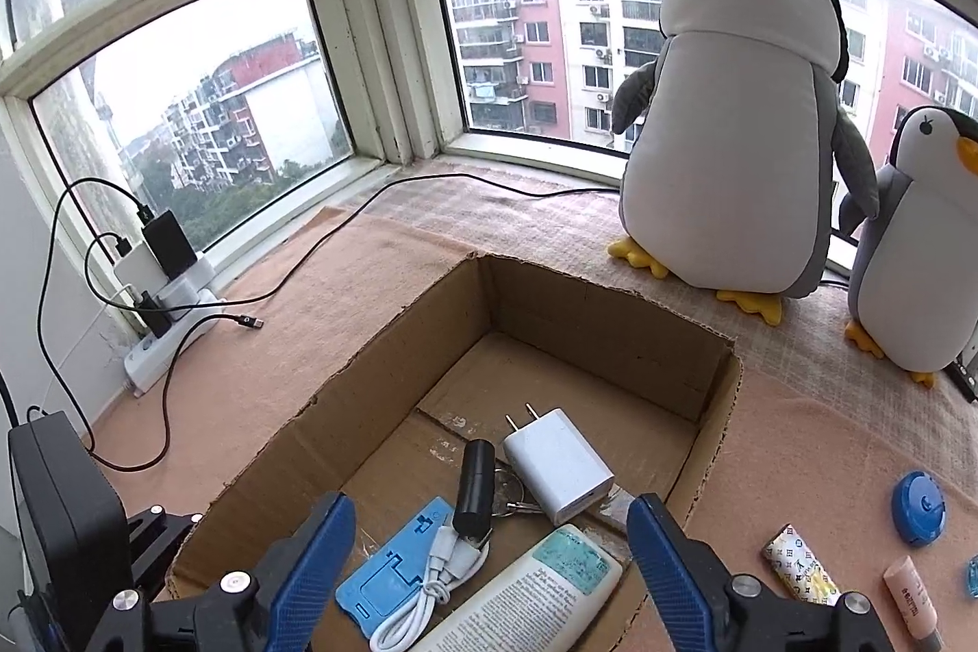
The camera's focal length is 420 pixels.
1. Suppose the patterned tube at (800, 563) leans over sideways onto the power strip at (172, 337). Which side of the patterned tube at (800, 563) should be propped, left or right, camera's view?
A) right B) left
B
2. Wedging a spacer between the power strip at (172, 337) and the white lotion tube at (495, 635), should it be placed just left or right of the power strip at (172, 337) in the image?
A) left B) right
B
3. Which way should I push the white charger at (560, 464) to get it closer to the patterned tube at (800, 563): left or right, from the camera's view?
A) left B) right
B
